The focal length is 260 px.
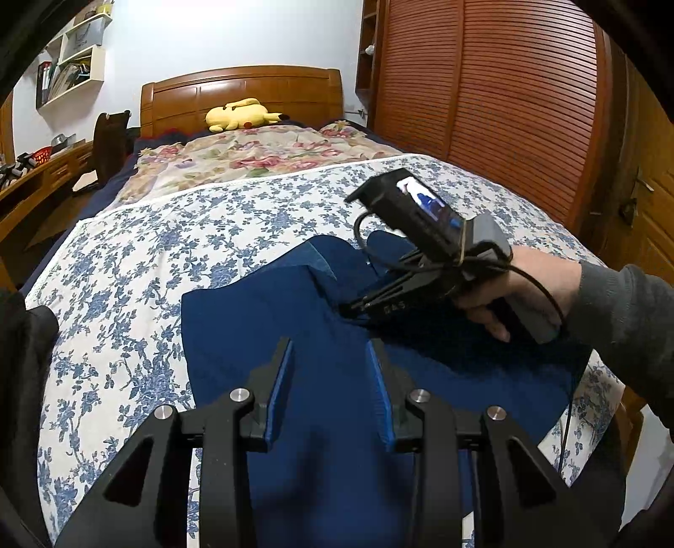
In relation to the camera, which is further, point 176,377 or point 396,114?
point 396,114

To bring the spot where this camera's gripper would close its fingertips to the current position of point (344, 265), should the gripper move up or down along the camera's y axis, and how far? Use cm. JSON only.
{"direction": "up", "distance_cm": 5.8}

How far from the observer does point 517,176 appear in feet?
2.402

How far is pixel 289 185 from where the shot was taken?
65.1 centimetres

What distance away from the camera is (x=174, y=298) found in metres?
0.295

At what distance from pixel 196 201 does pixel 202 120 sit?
1.220m

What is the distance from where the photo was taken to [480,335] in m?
0.240

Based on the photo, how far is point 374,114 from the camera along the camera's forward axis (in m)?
1.431

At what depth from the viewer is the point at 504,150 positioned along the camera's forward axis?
742 mm

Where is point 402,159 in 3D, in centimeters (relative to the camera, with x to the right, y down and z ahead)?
(25.6, -44.2, 82.3)

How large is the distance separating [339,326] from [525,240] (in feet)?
1.795

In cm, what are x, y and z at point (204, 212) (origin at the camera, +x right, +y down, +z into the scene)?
(-27.0, -15.4, 50.0)

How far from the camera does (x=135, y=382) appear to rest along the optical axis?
19.8cm

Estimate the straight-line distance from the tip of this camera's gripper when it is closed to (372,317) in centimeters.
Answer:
10.8

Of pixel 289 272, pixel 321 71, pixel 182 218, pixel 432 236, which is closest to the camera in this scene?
pixel 432 236

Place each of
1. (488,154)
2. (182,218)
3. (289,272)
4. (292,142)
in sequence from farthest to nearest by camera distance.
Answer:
(292,142) → (488,154) → (182,218) → (289,272)

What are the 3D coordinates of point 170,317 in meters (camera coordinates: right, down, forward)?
(-0.191, 0.040, 0.269)

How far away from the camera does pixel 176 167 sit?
0.829m

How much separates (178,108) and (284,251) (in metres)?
1.597

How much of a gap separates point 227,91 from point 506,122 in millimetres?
1588

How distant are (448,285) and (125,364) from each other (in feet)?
1.071

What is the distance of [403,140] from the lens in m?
1.275

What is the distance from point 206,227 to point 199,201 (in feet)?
0.484

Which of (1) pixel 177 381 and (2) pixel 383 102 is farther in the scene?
(2) pixel 383 102

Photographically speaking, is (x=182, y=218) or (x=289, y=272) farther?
(x=182, y=218)

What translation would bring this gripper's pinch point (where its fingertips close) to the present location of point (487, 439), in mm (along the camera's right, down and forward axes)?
(47, 12, -73)

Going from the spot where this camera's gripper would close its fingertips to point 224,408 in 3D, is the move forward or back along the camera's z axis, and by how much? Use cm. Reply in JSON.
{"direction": "back", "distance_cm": 6.0}
